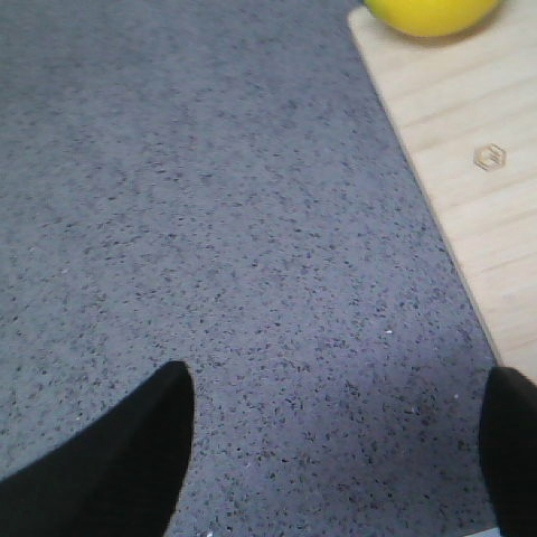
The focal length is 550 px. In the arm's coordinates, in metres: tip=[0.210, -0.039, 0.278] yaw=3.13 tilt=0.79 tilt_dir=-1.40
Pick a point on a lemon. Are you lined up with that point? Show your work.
Lemon: pixel (415, 17)
Where the gripper would land if lowered vertically: (387, 453)
Offset right in the picture ≈ 0.021 m
Offset up in the picture ≈ 0.230 m
Picture right, in the arm's axes = (cos(yaw), sin(yaw)) = (cos(3.13), sin(3.13)) = (-1.000, 0.012)
Picture up, in the arm's axes = (-sin(yaw), cos(yaw)) = (-0.012, -1.000)
Move = offset right × picture right + offset up × picture up = 0.021 × (-1.000, 0.012) + 0.230 × (-0.012, -1.000) = (-0.024, -0.230) m
New position = tip + move = (0.210, -0.039) + (-0.024, -0.230) = (0.186, -0.269) m
Length of the move = √((-0.024)² + (-0.230)²) = 0.231 m
Lined up (within 0.02 m)? 0.231 ≥ 0.02, so no
